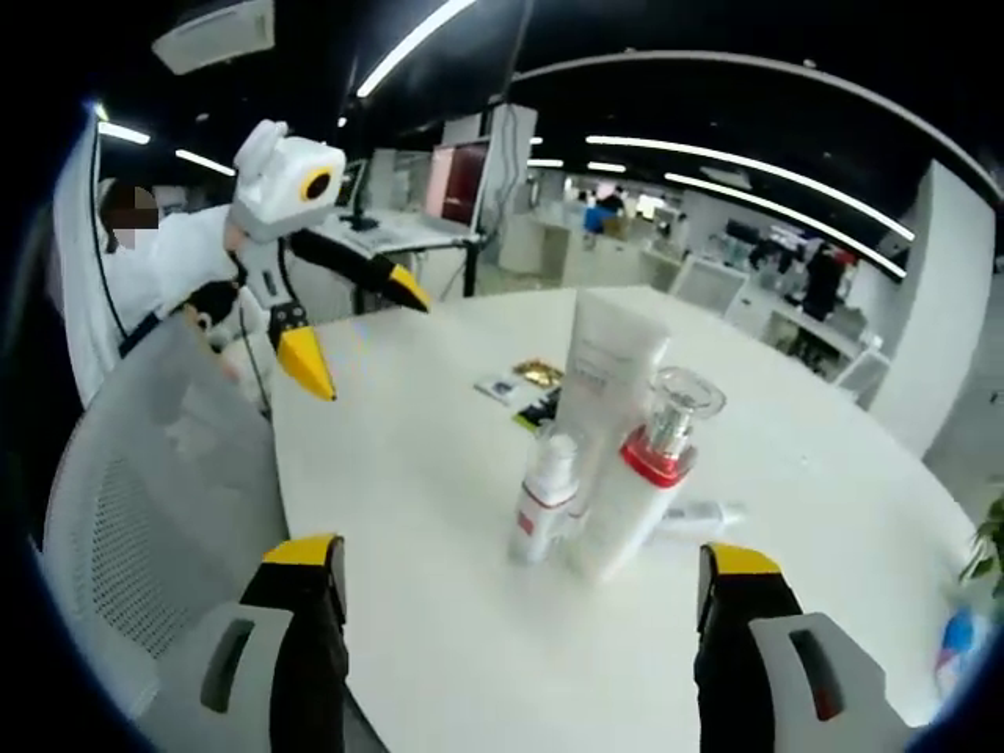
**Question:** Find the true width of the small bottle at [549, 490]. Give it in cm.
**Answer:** approx. 2.9 centimetres

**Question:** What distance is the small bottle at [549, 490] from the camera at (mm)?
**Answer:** approx. 183 millimetres

